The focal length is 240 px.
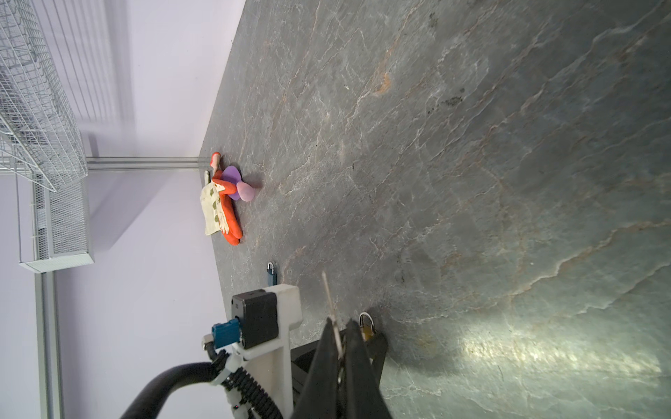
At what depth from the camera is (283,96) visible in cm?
34.0

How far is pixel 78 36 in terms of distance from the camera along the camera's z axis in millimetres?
425

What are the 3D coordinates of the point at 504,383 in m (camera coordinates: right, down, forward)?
(0.111, 0.115, 0.159)

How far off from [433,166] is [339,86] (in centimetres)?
13.4

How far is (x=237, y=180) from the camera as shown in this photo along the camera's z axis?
0.517 metres

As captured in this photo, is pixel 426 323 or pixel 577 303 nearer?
pixel 577 303

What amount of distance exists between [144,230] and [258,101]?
64.3cm

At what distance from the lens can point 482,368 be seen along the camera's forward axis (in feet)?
0.555

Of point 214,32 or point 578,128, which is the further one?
point 214,32

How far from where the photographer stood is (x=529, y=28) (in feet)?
0.429

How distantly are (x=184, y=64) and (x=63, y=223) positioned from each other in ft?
1.455

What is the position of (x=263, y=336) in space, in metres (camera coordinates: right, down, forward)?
(-0.053, 0.089, 0.165)

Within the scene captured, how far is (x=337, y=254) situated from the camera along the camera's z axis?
0.925 feet

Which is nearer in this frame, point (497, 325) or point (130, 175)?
point (497, 325)

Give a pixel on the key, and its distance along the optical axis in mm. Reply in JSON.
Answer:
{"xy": [329, 293], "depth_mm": 305}

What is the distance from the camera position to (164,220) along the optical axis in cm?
78.7

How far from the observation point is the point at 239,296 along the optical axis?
0.564 feet

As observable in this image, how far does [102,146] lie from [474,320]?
3.227ft
